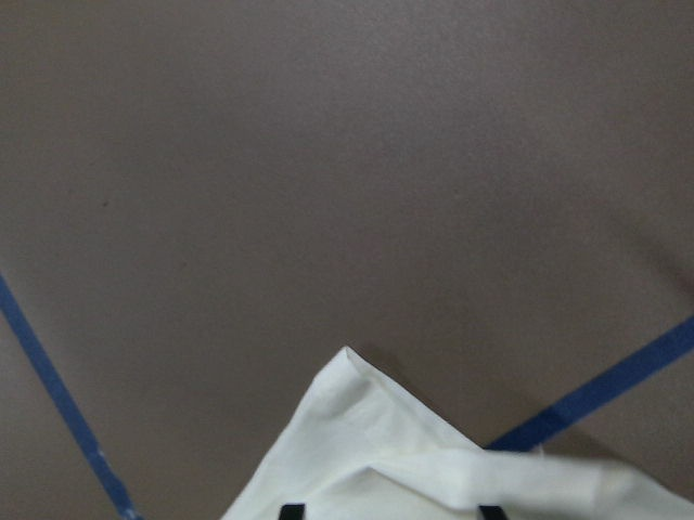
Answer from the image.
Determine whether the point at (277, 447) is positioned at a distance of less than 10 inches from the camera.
Yes

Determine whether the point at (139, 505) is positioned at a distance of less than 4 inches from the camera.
No

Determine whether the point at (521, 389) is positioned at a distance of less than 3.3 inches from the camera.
No

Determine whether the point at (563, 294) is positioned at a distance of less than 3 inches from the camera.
No

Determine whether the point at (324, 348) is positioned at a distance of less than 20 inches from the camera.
Yes

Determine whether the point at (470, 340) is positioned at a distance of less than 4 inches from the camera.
No

